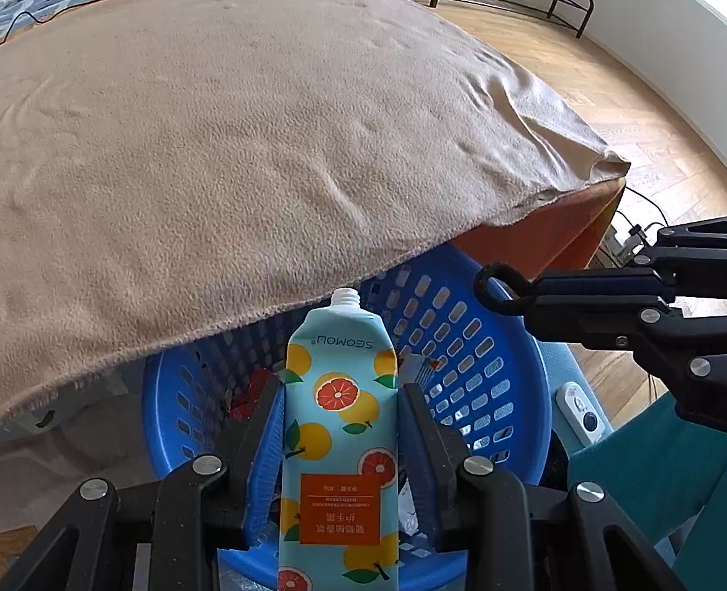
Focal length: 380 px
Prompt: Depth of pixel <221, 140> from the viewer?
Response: 0.208 metres

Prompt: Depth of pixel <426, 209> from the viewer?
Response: 0.213 metres

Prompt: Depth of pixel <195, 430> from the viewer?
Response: 0.239 metres

